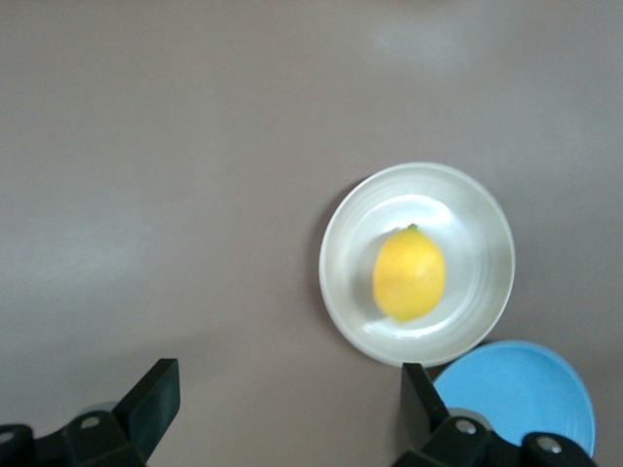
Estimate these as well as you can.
Using the blue plate @ <520, 384> as the anchor, which vertical direction in the image is the lemon? Answer up or down.
up
Would the fingertips overshoot the level of the blue plate @ <520, 384> were the gripper moved 10 cm forward along its axis? Answer yes or no.
No.
In this wrist-camera shot, is the blue plate @ <520, 384> to the right or the left of the lemon?
right
